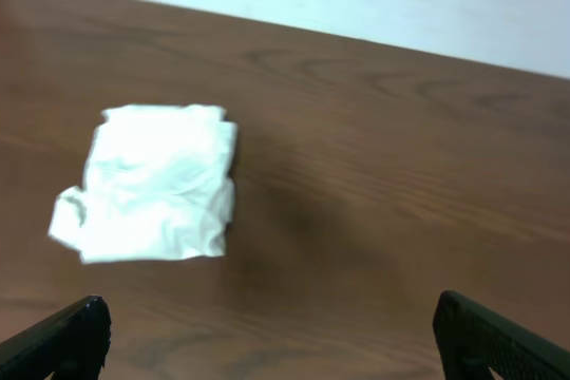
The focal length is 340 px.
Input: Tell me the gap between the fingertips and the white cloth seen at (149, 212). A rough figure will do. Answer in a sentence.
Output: The separation between the fingertips and the white cloth seen at (149, 212) measures 11 in.
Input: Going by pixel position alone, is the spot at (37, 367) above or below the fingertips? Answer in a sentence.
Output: In the photo, the spot at (37, 367) is below the fingertips.
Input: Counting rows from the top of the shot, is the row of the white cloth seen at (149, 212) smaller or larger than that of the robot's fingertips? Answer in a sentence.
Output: The row number is smaller for the white cloth seen at (149, 212).
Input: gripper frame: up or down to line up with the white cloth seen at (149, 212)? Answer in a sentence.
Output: In gripper coordinates, the vertical direction toward the white cloth seen at (149, 212) is down.
